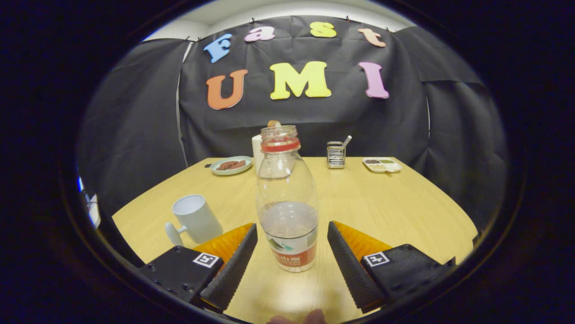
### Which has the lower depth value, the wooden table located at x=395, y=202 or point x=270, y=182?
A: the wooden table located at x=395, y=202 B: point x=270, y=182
B

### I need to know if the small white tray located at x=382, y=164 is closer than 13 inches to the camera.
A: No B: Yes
A

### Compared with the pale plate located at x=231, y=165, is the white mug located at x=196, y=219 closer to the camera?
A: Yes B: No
A

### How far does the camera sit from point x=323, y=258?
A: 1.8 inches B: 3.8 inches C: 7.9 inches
C

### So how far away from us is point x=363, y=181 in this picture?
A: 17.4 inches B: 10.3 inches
A

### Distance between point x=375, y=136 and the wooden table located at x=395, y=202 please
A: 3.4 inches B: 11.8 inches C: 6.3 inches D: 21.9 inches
D

